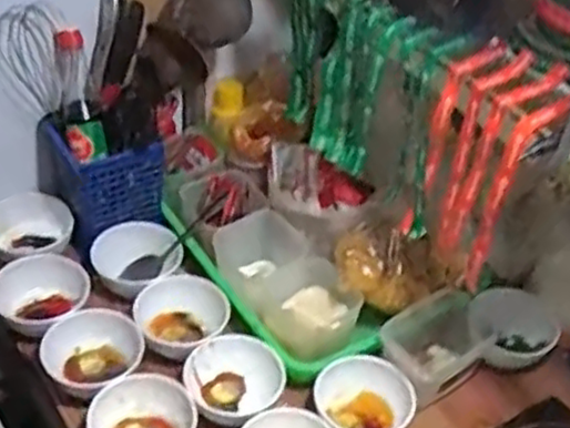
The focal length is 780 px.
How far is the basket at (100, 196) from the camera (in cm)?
86.4
